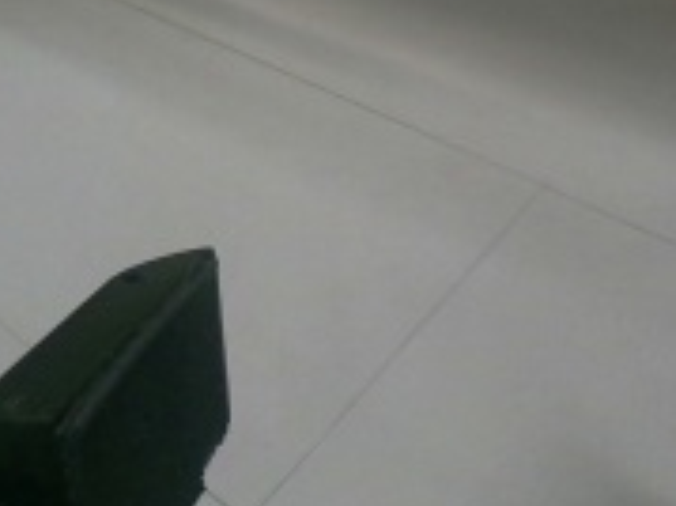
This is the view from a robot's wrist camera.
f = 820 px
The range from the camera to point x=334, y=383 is 0.160 m.
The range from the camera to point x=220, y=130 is 0.214 m.
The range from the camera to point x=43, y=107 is 0.234 m.
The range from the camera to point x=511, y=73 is 0.206 m.
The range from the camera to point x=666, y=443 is 0.137 m.
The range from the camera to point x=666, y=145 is 0.180 m.
